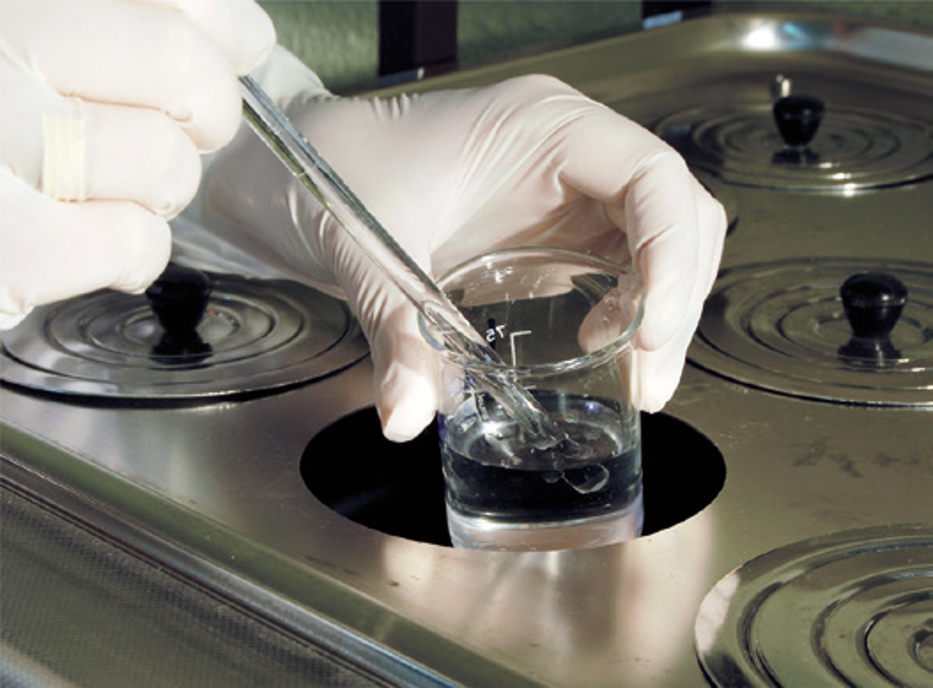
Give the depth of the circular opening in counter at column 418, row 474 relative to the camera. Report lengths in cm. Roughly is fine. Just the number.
57

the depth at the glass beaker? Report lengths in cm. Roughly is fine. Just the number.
48

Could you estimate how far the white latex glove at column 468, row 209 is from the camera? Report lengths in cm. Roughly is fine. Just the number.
61

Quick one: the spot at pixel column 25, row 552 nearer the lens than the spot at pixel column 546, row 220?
yes

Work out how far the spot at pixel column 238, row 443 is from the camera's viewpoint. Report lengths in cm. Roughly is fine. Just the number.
54

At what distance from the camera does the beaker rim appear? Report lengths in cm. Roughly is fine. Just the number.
47

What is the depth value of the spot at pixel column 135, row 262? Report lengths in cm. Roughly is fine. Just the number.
50

